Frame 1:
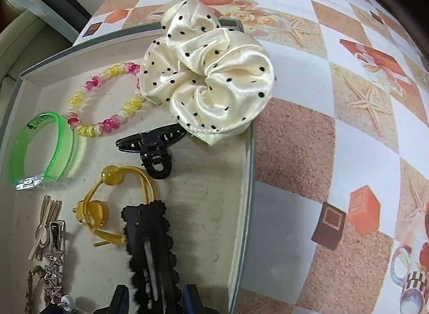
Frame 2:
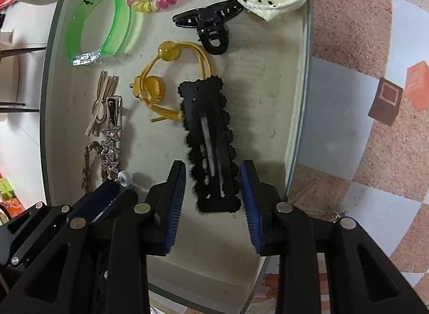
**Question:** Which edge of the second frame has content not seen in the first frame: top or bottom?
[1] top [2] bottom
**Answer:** 2

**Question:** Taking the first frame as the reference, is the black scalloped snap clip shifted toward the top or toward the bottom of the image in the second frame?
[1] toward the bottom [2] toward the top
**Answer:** 2

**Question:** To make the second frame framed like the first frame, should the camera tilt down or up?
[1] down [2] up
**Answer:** 2

